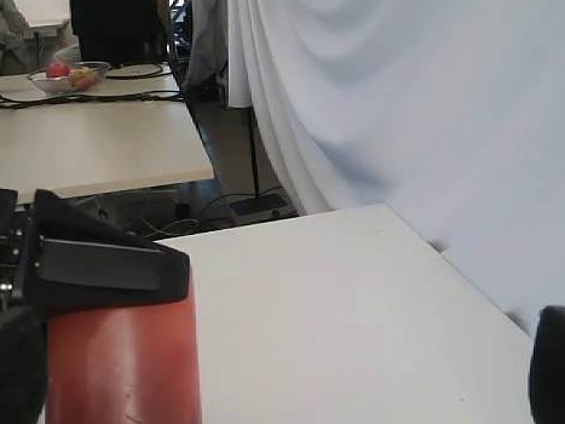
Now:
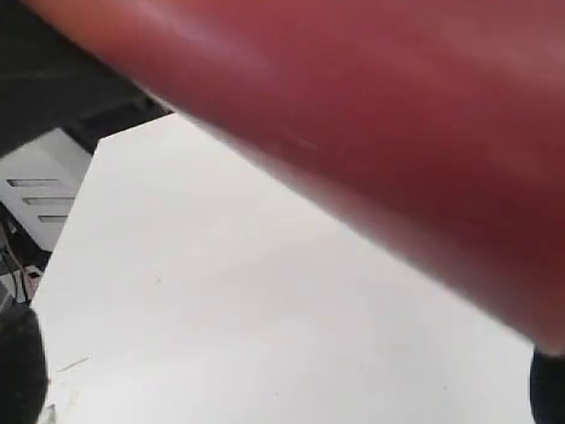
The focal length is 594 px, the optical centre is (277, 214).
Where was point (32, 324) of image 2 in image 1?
on the gripper
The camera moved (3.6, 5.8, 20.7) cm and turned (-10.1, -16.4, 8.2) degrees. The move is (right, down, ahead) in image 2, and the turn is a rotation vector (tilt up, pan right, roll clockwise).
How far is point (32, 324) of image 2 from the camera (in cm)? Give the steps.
Same point in image 1: it moves with the camera, so can't triangulate
Depth by eye: about 11.6 cm
